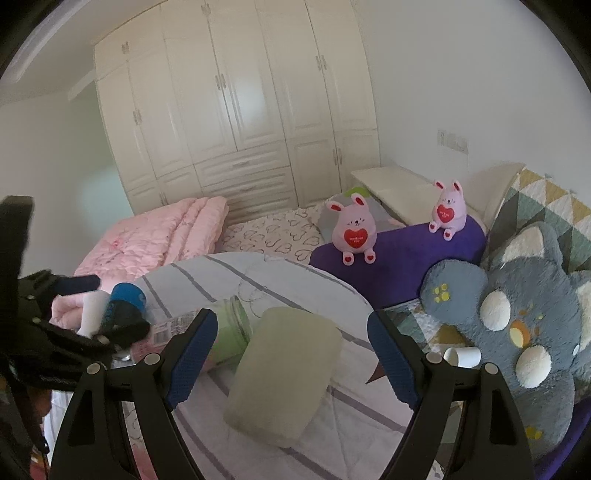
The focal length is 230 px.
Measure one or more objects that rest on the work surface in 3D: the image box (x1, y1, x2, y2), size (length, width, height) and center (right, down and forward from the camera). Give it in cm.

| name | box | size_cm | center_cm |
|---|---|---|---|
| beige container | [224, 307, 343, 448] | [10.0, 6.5, 7.0] | [-0.8, 11.2, 15.1] |

